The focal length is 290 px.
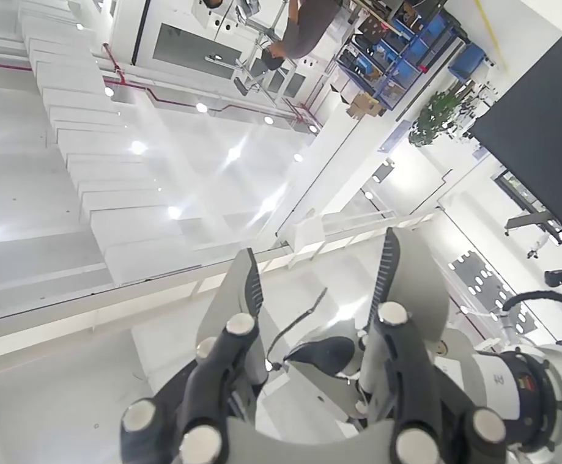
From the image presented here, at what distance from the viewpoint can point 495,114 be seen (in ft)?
4.218

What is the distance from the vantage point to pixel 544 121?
1.154 meters

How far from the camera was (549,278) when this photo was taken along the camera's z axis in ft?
8.925

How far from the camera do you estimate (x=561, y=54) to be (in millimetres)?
1068

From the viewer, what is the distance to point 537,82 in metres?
1.148
